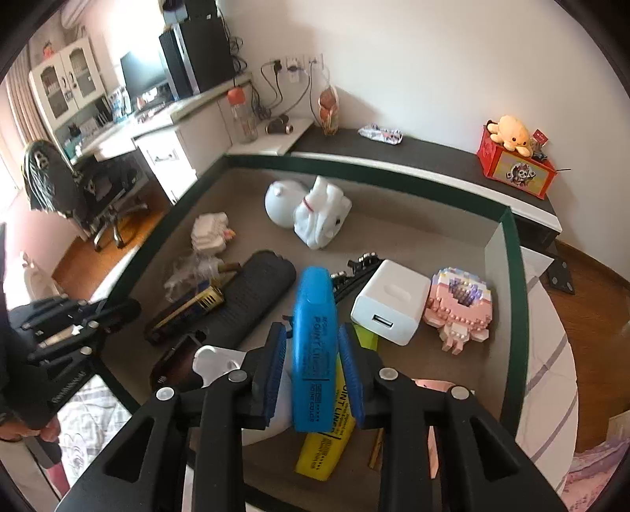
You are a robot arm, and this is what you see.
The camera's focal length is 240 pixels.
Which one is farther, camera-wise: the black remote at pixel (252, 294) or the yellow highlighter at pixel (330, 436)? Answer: black remote
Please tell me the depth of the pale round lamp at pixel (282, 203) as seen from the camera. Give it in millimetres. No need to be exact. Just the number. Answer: 192
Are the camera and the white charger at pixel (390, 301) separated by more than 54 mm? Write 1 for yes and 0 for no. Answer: 1
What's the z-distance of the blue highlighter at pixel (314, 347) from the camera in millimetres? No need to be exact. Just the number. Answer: 131
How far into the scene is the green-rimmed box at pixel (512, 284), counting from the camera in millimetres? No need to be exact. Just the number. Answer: 121
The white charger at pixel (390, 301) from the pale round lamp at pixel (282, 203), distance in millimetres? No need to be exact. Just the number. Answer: 116
